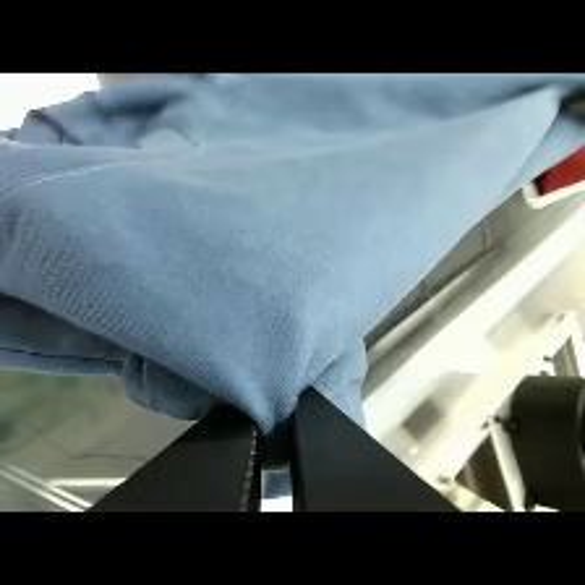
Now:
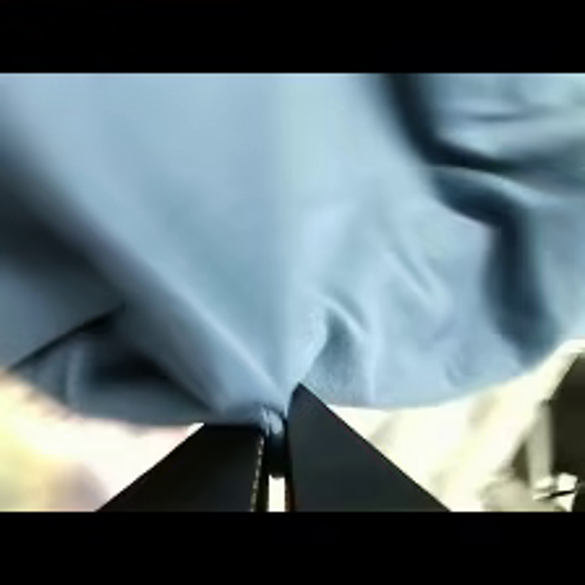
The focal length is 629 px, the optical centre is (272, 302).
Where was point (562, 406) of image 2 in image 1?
[518, 424]
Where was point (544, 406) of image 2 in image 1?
[500, 427]
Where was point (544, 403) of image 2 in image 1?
[498, 422]
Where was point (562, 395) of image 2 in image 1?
[517, 413]
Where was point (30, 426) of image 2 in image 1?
out of view
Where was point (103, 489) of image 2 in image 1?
out of view
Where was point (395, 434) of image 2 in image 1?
hidden
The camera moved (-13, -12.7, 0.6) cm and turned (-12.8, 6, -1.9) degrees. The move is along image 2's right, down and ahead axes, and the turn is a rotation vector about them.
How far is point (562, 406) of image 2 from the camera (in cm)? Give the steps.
Same point in image 1: (518, 424)
Lens distortion: small
Corrected for the turn = (518, 424) rotated by (12.8, -6, 1.9) degrees = (439, 287)
Parallax in x = 439 - 562 = -123 px
Pixels from centre = 439 - 272 = 167 px
Depth = (focal length * move right - pixels from centre * move ahead) / parallax = (629 * (-13) - 167 * 0.6) / (-123) = (-8177 - 100.2) / (-123) = -8277.2 / (-123) = 67.3 cm
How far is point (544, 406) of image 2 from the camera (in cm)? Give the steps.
Same point in image 1: (500, 427)
Lens distortion: small
Corrected for the turn = (500, 427) rotated by (12.8, -6, 1.9) degrees = (422, 289)
Parallax in x = 422 - 544 = -122 px
Pixels from centre = 422 - 272 = 150 px
Depth = (focal length * move right - pixels from centre * move ahead) / parallax = (629 * (-13) - 150 * 0.6) / (-122) = (-8177 - 90) / (-122) = -8267 / (-122) = 67.8 cm
